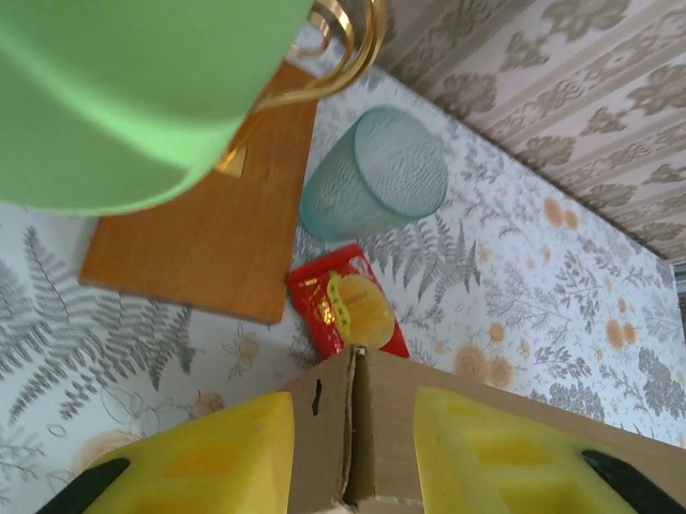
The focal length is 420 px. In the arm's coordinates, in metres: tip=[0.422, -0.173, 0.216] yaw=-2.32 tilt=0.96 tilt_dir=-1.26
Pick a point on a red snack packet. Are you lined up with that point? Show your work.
Red snack packet: at (337, 293)
Spot straight below the gripper: (168, 409)
Offset right in the picture: about 0.096 m
Offset up in the picture: about 0.076 m
Picture right, in the arm's axes = (cos(yaw), sin(yaw)) = (cos(-2.32), sin(-2.32)) = (-0.681, -0.732)
Picture up, in the arm's axes = (-sin(yaw), cos(yaw)) = (0.732, -0.681)
Move = offset right * picture right + offset up * picture up = 0.096 * (-0.681, -0.732) + 0.076 * (0.732, -0.681) = (-0.010, -0.122) m
Target = tip + move = (0.422, -0.173) + (-0.010, -0.122) = (0.412, -0.295) m
Distance to move = sqrt((-0.010)^2 + (-0.122)^2) = 0.122 m
Lined up (within 0.02 m)? 0.122 >= 0.02, so no
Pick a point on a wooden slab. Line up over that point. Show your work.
Wooden slab: at (212, 248)
Spot straight below the gripper: (168, 409)
Offset right in the picture: about 0.010 m
Offset up in the picture: about 0.097 m
Picture right, in the arm's axes = (cos(yaw), sin(yaw)) = (cos(-2.32), sin(-2.32)) = (-0.681, -0.732)
Picture up, in the arm's axes = (-sin(yaw), cos(yaw)) = (0.732, -0.681)
Move = offset right * picture right + offset up * picture up = 0.010 * (-0.681, -0.732) + 0.097 * (0.732, -0.681) = (0.064, -0.073) m
Target = tip + move = (0.422, -0.173) + (0.064, -0.073) = (0.486, -0.246) m
Distance to move = sqrt(0.064^2 + (-0.073)^2) = 0.097 m
Already lined up (within 0.02 m)? 0.097 >= 0.02, so no
